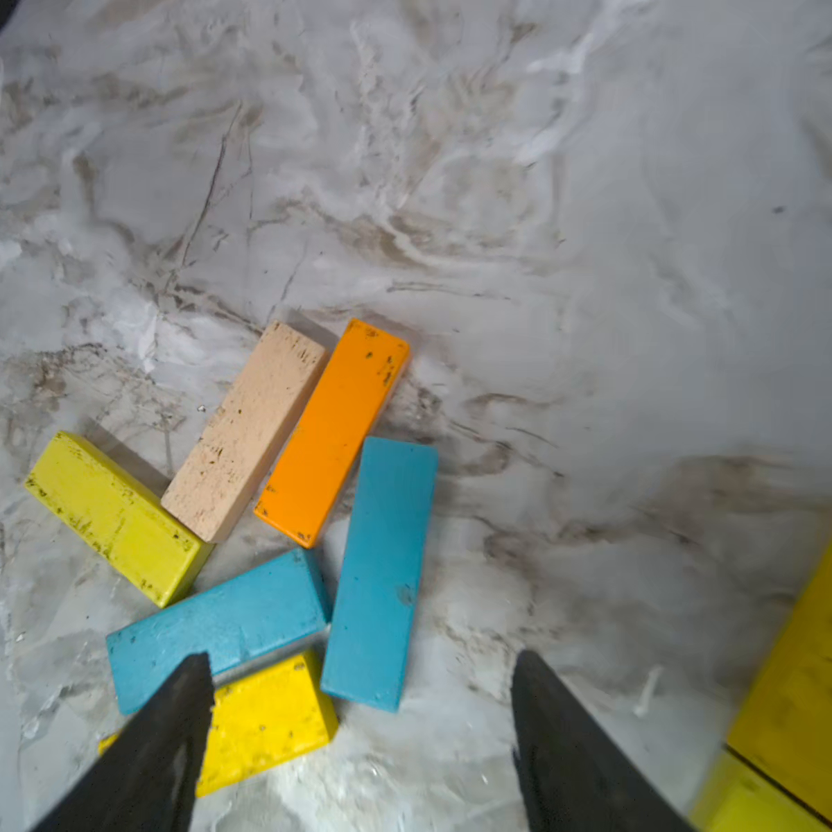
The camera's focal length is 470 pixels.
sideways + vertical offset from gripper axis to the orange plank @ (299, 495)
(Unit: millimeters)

26 millimeters left, 23 millimeters down

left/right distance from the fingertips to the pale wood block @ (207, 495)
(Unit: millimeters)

66 millimeters left

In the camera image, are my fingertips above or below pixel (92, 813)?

Above

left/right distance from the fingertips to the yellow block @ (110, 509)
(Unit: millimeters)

110 millimeters left

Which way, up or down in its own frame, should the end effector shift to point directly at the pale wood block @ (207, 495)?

Down

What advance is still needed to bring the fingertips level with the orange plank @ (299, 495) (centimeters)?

About 9.1 centimeters

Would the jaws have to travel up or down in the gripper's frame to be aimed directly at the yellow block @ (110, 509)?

Down

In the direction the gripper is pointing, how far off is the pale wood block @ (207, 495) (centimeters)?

About 9.7 centimeters

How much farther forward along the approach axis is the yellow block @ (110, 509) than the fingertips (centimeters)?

About 9.9 centimeters

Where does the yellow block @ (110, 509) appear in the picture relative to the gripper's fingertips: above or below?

Above

